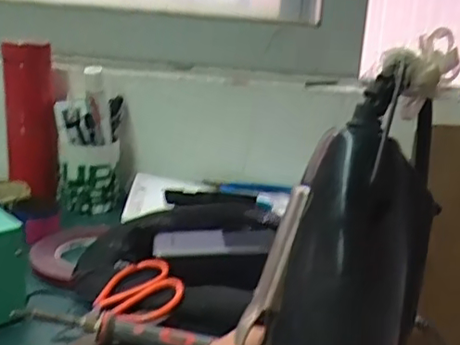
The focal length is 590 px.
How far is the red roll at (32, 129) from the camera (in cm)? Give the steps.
Endpoints: (25, 42), (35, 197)
Physical span ≈ 20.9 cm
Span in the image = √((35 − 25)² + (197 − 42)²) = 155 px
Distance from the camera = focal length × physical span ÷ span in the image = 590 × 20.9 ÷ 155 = 79.6 cm
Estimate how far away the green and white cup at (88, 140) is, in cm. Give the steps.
Endpoints: (90, 65), (85, 214)
Physical span ≈ 19.9 cm
Span in the image = √((90 − 85)² + (214 − 65)²) = 149 px
Distance from the camera = focal length × physical span ÷ span in the image = 590 × 19.9 ÷ 149 = 78.8 cm
